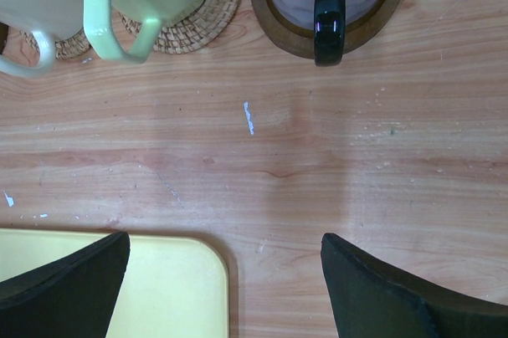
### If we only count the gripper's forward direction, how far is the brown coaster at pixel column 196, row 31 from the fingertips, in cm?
19 centimeters

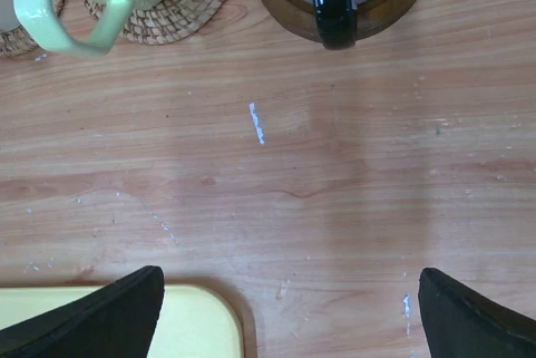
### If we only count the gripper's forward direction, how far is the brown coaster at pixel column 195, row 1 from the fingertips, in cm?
19 centimeters

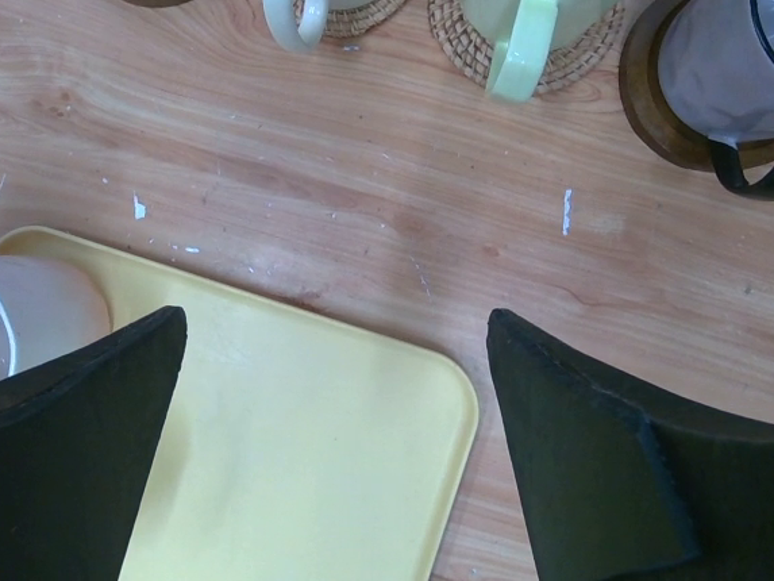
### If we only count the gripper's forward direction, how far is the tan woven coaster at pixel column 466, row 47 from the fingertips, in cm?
20 centimeters

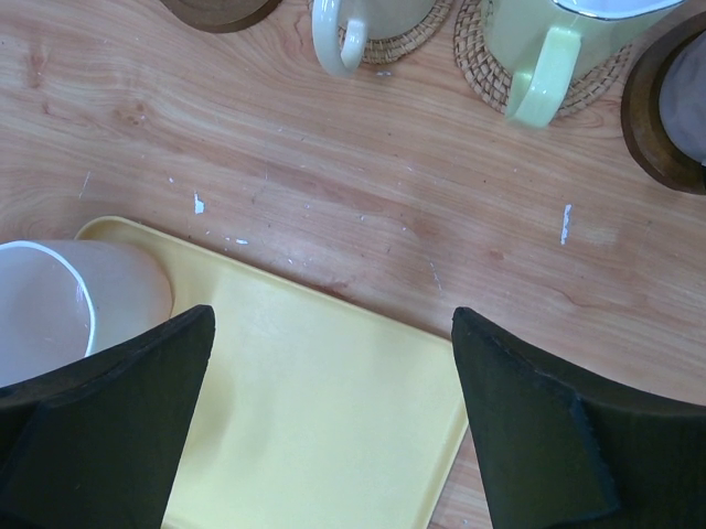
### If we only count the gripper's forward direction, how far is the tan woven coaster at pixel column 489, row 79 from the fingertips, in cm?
19 centimeters

